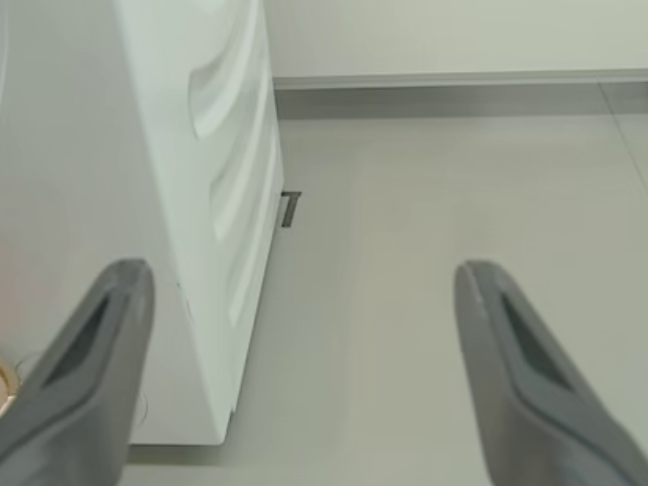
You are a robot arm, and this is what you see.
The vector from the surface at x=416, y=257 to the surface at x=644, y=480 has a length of 82.0 centimetres.
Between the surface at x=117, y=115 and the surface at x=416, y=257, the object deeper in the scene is the surface at x=416, y=257.
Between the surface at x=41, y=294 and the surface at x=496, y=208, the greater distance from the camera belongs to the surface at x=496, y=208.
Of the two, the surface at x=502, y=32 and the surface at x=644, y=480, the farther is the surface at x=502, y=32.
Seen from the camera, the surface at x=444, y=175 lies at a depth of 105.3 centimetres.
